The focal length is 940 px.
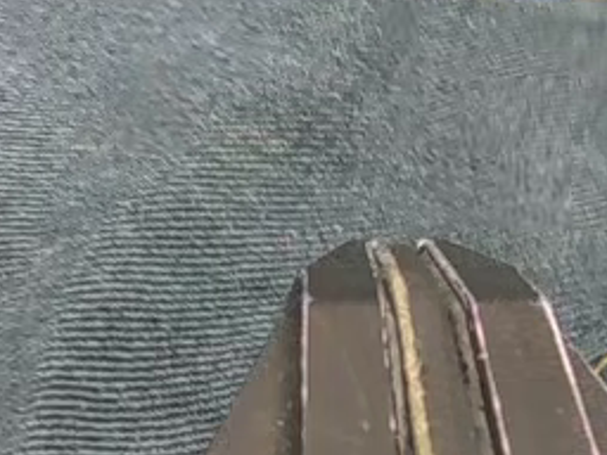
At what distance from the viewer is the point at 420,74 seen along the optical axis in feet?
0.387

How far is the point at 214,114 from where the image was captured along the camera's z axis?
0.373ft

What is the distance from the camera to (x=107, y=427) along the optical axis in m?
0.093

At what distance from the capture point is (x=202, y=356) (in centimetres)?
9.8

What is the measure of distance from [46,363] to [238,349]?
20 mm

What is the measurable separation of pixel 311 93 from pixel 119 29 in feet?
0.089

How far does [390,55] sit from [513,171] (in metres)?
0.023

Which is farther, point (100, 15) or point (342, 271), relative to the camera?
point (100, 15)

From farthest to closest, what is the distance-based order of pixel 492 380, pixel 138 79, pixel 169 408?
1. pixel 138 79
2. pixel 169 408
3. pixel 492 380

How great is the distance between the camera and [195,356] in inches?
3.87

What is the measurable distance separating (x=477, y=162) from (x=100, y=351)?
0.158 ft

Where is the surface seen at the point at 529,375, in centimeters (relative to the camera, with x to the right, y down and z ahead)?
(1.6, 1.0, 6.6)

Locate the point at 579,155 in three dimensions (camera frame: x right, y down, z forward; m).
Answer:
(0.032, -0.009, 0.109)

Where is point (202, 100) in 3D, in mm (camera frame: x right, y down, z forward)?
(-12, -15, 115)

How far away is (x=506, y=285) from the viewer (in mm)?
74

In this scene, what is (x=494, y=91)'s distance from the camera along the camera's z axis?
0.116m

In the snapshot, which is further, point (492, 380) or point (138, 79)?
point (138, 79)

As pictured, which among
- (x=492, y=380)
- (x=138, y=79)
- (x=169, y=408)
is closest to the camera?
(x=492, y=380)

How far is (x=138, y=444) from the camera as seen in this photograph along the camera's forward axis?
9.2 centimetres

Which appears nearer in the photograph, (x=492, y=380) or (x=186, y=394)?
(x=492, y=380)

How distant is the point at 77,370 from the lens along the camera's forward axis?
9.6cm

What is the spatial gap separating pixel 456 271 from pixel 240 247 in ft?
0.115
